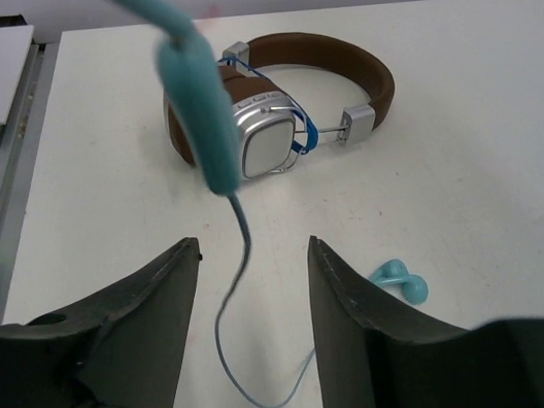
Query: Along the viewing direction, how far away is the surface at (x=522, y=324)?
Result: The camera is 35 millimeters from the surface at (x=522, y=324).
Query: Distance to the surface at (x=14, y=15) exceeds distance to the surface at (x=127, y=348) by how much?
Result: That's about 408 millimeters.
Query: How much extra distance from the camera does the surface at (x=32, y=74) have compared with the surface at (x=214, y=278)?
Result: Close to 167 millimeters.
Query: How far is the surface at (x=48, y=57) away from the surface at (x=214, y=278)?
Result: Estimated: 372 millimeters.
